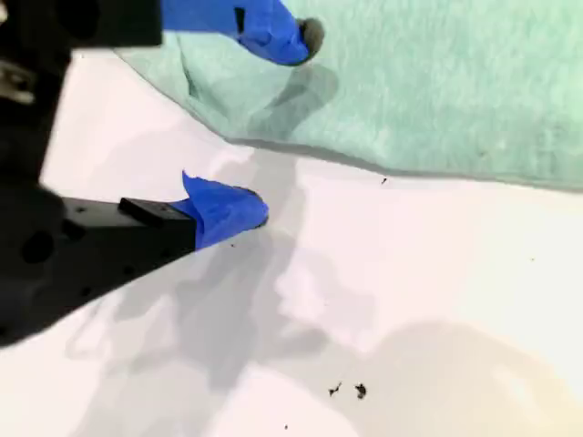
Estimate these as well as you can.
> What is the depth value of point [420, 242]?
Point [420, 242] sits about 13.1cm away.
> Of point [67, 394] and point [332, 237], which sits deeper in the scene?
It would be point [67, 394].
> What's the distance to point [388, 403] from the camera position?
It's roughly 11.9cm from the lens.
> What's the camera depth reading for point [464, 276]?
Maybe 12.3cm.
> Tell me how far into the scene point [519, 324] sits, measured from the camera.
Roughly 11.3cm from the viewpoint.
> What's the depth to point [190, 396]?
Around 14.6cm.
